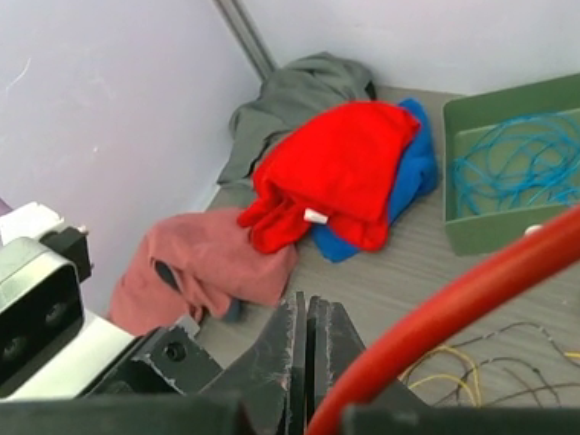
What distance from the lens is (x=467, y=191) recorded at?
711 millimetres

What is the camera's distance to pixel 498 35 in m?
0.708

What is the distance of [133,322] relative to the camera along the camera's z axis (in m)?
0.765

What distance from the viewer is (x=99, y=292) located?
0.872 m

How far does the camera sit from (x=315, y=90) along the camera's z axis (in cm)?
85.6

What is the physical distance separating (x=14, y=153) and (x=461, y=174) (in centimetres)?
54.2

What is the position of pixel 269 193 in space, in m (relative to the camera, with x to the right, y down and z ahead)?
(-0.024, -0.029, 0.731)

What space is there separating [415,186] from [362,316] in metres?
0.167

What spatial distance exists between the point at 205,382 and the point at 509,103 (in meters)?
0.620

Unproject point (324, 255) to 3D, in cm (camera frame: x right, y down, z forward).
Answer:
(4.4, 4.8, 74.5)

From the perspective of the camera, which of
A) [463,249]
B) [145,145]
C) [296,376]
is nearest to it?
[296,376]

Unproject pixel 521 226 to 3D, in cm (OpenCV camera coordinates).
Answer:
(24.3, 1.0, 61.3)

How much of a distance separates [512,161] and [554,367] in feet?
0.866

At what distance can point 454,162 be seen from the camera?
73.7 cm

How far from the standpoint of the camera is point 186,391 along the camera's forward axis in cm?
22.2

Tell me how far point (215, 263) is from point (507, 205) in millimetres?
348

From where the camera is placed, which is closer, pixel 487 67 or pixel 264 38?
pixel 487 67

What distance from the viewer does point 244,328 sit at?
0.739 meters

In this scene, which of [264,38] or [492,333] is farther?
[264,38]

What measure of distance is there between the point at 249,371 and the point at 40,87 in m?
0.736

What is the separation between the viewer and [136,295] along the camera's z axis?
78.2 cm

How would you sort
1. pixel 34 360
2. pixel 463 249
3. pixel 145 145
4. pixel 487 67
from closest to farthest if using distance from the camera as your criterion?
pixel 34 360 < pixel 463 249 < pixel 487 67 < pixel 145 145

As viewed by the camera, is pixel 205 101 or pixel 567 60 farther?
pixel 205 101
